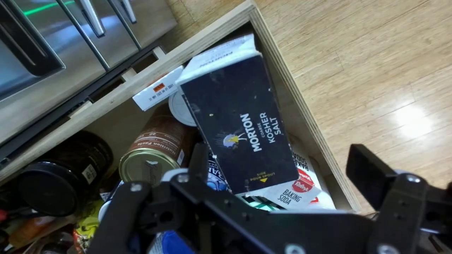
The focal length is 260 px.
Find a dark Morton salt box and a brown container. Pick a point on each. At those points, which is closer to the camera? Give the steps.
Dark Morton salt box: at (223, 81), depth: about 20.6 cm
Brown container: at (159, 152), depth: about 29.7 cm
Depths: 20.6 < 29.7
Answer: dark Morton salt box
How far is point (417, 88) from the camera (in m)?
1.57
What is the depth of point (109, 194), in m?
0.40
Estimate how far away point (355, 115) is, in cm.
169.3
